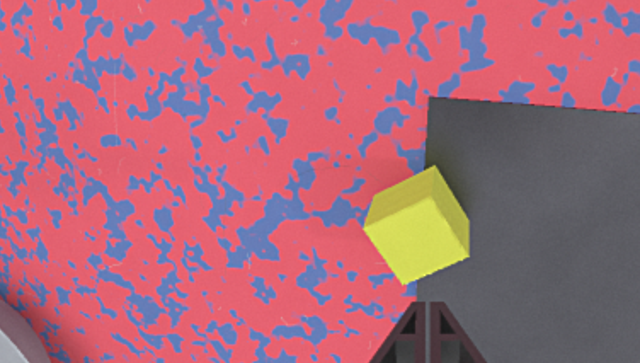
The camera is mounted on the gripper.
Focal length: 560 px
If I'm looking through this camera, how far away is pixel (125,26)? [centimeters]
17.8cm.
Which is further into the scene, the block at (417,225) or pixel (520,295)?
Pixel (520,295).
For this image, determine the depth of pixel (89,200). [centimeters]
21.4cm.
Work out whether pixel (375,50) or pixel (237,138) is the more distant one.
Pixel (237,138).
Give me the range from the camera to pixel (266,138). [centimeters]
18.2cm.
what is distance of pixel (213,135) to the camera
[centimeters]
18.7cm.
